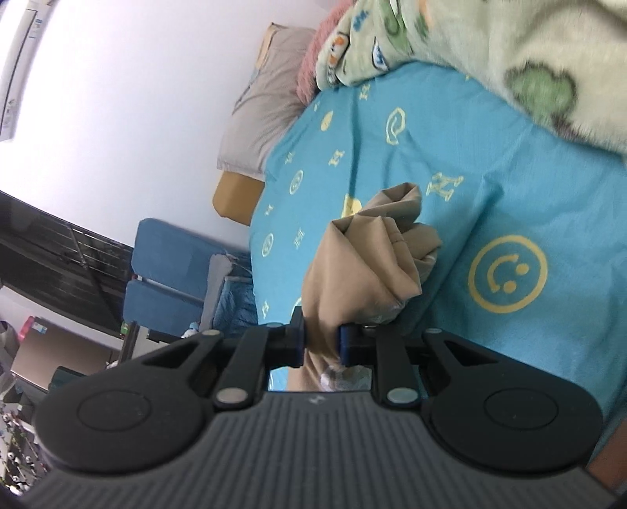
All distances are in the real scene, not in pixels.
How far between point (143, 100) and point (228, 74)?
42.1 centimetres

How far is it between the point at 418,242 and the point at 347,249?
6.0cm

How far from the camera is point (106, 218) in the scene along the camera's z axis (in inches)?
50.39

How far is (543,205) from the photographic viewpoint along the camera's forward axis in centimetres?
19.5

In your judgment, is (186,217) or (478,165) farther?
(186,217)

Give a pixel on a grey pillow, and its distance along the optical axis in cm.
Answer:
(267, 102), 102.0 cm

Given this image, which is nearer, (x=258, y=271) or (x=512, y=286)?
(x=512, y=286)

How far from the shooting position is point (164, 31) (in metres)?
0.909

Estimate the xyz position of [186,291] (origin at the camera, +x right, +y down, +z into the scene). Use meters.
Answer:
(-0.749, 0.265, 1.524)

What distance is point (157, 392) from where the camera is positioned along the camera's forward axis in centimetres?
5.2

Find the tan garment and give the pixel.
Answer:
[365, 266]

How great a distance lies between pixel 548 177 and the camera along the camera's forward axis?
0.639 feet

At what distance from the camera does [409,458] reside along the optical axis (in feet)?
0.126

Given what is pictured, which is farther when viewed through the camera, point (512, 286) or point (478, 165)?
point (478, 165)

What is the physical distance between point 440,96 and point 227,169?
1.015 m

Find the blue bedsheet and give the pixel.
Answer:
(510, 204)

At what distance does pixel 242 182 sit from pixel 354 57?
2.530 feet

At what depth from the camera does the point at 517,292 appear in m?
0.196

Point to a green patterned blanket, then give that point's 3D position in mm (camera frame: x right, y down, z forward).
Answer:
(510, 51), at (147, -149, 150)

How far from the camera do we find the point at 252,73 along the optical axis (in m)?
1.057

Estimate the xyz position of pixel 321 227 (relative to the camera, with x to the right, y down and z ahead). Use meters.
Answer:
(0.006, -0.034, 0.570)
